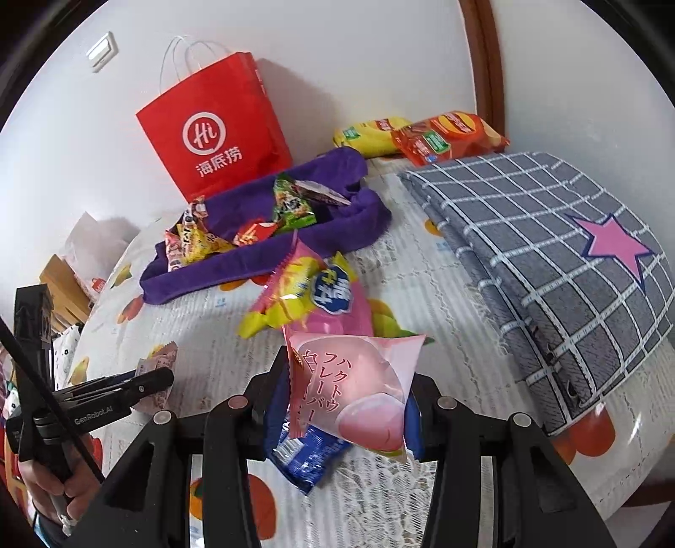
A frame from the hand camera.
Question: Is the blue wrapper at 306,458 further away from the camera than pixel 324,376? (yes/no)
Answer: Yes.

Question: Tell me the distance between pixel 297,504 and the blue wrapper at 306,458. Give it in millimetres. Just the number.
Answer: 38

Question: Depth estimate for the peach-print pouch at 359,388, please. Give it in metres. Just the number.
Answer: 0.089

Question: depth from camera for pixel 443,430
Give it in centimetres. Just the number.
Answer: 6.5

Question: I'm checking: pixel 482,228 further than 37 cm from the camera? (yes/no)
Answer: No.

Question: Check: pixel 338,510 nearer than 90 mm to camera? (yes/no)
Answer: No.

